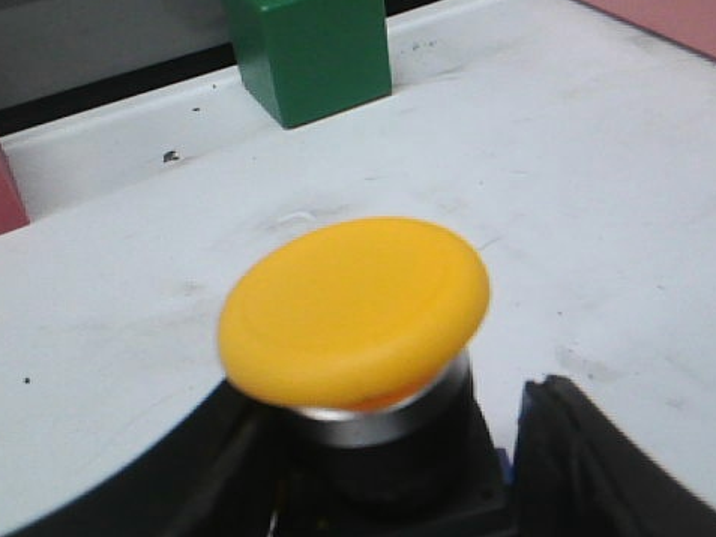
Test: the button width greater than 0.06 m?
[a] Yes
[b] No
b
